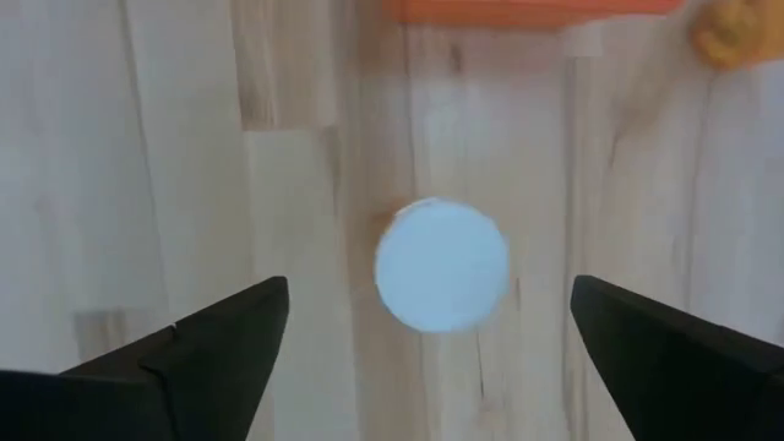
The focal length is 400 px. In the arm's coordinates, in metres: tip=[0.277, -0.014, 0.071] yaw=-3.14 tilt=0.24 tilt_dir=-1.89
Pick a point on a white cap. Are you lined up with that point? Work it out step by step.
White cap: at (442, 252)
Where the gripper would land: (419, 271)
Gap right in the picture ~ 0.008 m
Gap up in the picture ~ 0.006 m
Picture right, in the arm's axes = (cos(yaw), sin(yaw)) = (cos(-3.14), sin(-3.14)) = (-1.000, -0.002)
Picture up, in the arm's axes = (-sin(yaw), cos(yaw)) = (0.002, -1.000)
Move = gap right * picture right + gap up * picture up = 0.008 * (-1.000, -0.002) + 0.006 * (0.002, -1.000) = (-0.008, -0.006) m
New position = tip + move = (0.277, -0.014) + (-0.008, -0.006) = (0.269, -0.020) m
Distance to move = sqrt((-0.008)**2 + (-0.006)**2) = 0.010 m
Lined up (within 0.02 m)? 0.010 < 0.02, so yes
